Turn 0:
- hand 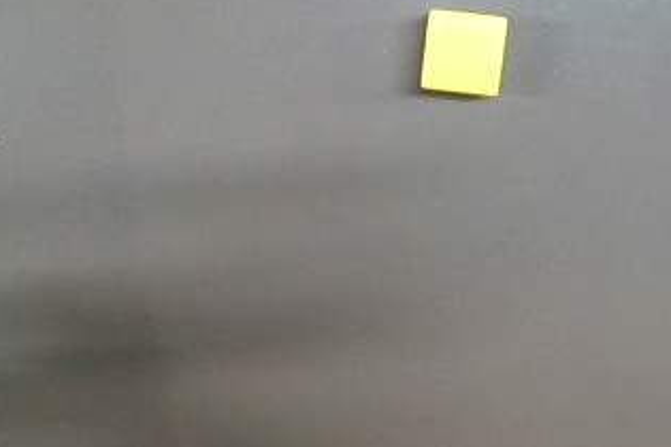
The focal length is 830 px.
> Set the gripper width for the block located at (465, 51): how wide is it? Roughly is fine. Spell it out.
Fifty-two millimetres
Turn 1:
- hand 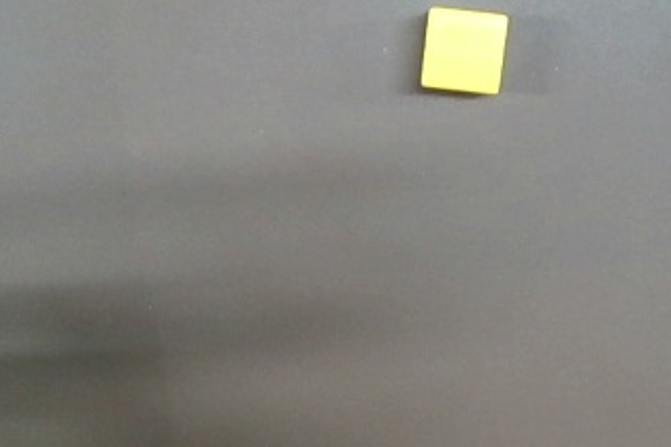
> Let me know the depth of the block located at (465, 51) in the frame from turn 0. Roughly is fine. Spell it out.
Five hundred twenty-six millimetres
